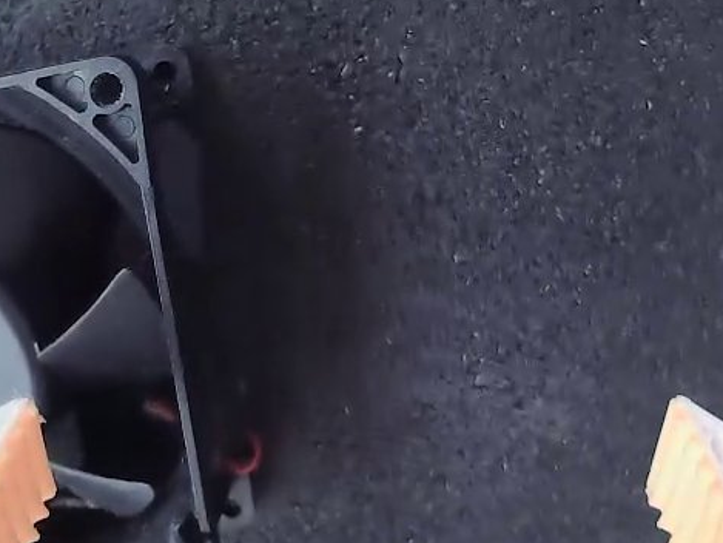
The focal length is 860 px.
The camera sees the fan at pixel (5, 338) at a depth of 122 mm.
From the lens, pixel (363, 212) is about 143 mm away.
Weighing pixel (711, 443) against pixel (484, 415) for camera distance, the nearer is pixel (711, 443).
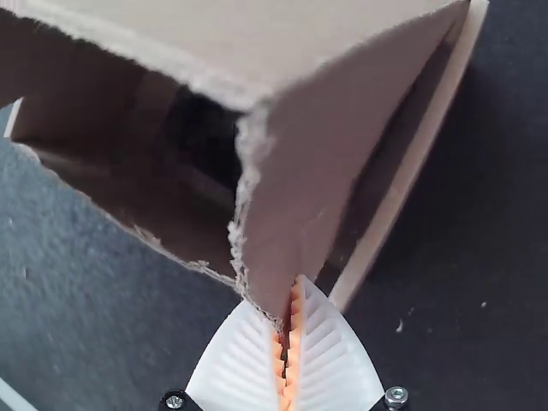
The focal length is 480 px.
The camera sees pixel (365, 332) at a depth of 232 mm.
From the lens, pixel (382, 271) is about 229 mm away.
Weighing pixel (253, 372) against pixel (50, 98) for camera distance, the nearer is pixel (253, 372).
